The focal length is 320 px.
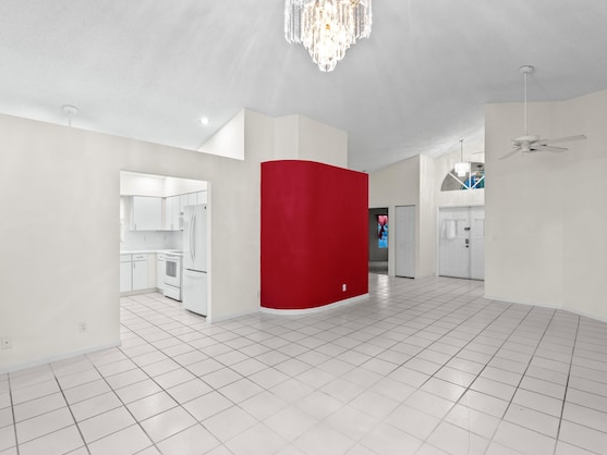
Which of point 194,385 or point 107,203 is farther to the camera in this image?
point 107,203

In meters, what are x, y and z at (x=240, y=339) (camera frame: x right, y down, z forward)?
(-0.78, 1.38, 3.98)

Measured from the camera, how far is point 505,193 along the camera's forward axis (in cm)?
599

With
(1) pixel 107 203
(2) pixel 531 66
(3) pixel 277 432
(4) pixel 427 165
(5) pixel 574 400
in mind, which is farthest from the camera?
(4) pixel 427 165

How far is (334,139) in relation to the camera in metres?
5.97

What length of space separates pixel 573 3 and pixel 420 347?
3.75 m

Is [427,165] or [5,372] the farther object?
[427,165]

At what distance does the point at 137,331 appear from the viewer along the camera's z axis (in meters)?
4.28

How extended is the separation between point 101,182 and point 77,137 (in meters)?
0.50

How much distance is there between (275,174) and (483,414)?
3.93 metres

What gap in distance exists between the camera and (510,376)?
301 centimetres

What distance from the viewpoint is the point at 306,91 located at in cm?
462

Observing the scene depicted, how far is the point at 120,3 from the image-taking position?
271 centimetres

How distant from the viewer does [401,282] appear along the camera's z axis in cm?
827

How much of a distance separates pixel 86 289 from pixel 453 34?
489 centimetres

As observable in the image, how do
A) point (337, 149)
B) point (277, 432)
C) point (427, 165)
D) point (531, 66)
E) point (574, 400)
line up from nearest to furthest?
point (277, 432) < point (574, 400) < point (531, 66) < point (337, 149) < point (427, 165)

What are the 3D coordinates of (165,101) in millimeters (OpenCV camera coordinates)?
(-1865, -1696, 4366)

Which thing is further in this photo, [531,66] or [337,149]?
[337,149]

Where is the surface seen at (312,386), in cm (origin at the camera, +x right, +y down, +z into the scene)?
(7, 137, 278)

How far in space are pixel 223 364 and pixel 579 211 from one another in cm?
574

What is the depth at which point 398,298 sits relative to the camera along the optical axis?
6.34 metres

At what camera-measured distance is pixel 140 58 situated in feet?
11.2

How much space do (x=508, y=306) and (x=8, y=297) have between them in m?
6.93
